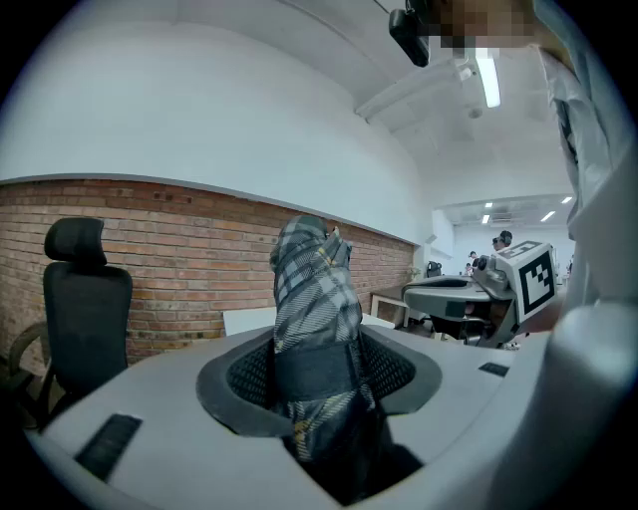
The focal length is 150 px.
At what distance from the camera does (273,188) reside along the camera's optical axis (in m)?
0.888

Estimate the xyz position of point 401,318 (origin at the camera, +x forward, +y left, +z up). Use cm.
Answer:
(231.7, -140.1, -111.1)

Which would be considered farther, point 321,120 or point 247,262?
point 321,120

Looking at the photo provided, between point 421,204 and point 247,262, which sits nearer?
point 247,262

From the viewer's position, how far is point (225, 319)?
2.376 feet

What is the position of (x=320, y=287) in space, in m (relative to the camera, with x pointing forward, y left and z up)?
(0.098, 0.000, -0.022)

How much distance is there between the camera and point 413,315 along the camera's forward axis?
2342 millimetres

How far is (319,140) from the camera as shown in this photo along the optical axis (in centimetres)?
108.8

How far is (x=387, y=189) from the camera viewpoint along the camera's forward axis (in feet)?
5.528

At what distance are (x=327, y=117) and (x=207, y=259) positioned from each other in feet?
5.178

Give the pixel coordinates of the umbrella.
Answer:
(313, 319)

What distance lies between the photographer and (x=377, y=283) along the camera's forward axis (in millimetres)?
1821

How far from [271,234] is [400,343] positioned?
3.445 ft

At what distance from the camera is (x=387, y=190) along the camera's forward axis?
5.529 feet

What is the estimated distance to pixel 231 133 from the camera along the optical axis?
69.9 centimetres

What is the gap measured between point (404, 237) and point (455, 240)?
506.8 cm

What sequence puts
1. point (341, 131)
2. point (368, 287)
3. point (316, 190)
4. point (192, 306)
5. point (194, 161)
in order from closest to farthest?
1. point (194, 161)
2. point (192, 306)
3. point (316, 190)
4. point (341, 131)
5. point (368, 287)

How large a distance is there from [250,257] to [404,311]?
2575mm
